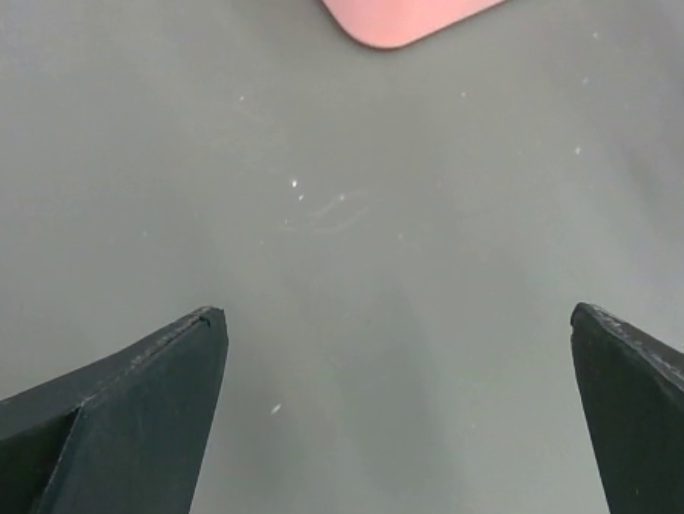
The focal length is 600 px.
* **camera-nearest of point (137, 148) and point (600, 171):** Point (137, 148)
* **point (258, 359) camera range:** 231 mm
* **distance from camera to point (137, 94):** 253 mm
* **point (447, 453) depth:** 236 mm
